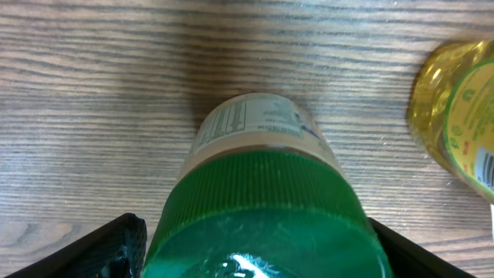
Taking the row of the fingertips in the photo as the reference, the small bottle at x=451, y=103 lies above it.
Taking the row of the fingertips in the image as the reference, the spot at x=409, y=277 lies below it.
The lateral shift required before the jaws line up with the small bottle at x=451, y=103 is 8.6 cm right.
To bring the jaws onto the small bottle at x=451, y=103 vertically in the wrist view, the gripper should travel 4.0 cm up.
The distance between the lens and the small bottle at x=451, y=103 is 10.3 cm.
